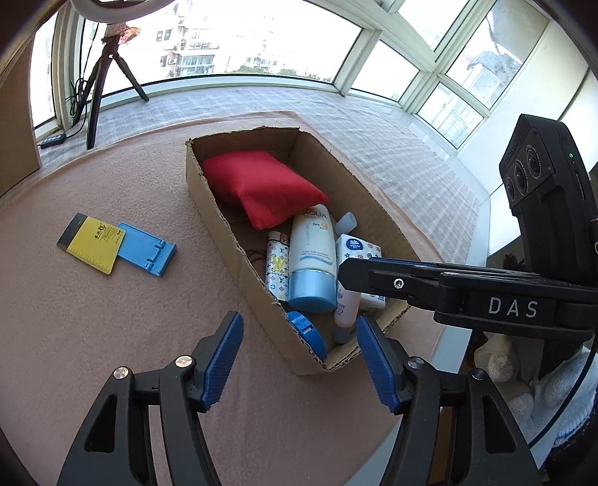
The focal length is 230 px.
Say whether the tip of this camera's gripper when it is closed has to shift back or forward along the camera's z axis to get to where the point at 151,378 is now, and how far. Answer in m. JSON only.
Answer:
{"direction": "back", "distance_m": 0.067}

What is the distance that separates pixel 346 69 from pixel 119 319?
3.176 ft

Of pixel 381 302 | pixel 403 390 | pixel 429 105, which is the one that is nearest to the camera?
pixel 403 390

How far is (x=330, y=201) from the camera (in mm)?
300

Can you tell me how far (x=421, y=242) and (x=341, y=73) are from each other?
0.742m

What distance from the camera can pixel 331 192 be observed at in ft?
0.970

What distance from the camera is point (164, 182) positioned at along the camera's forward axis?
242 mm

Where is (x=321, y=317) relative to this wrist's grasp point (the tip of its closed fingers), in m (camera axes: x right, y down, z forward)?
(0.021, 0.027, 0.091)

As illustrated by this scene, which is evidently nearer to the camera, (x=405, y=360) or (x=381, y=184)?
(x=405, y=360)

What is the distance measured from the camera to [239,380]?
0.551 ft

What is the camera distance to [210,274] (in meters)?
0.209

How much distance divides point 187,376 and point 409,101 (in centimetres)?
160.8

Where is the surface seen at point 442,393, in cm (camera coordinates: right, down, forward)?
(4.9, 4.8, 5.7)

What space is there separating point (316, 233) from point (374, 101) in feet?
3.509

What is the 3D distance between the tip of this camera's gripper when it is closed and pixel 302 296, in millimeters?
57

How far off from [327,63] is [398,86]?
650 millimetres

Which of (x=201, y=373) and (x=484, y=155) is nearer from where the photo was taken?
(x=201, y=373)

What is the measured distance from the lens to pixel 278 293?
199 millimetres

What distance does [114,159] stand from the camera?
229 mm

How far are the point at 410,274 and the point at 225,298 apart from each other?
0.161 meters

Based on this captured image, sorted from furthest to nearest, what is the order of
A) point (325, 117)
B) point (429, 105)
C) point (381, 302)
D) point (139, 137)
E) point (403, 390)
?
point (429, 105) → point (325, 117) → point (139, 137) → point (381, 302) → point (403, 390)

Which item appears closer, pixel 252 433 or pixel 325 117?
pixel 252 433

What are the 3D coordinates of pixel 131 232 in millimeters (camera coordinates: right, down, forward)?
(-174, -23, 190)

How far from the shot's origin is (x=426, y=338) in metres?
0.262

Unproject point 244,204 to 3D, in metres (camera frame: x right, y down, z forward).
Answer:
(-0.049, -0.044, 0.195)

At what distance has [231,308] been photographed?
20.0 cm

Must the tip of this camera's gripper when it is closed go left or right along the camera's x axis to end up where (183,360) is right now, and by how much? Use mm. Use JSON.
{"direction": "left", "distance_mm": 44}
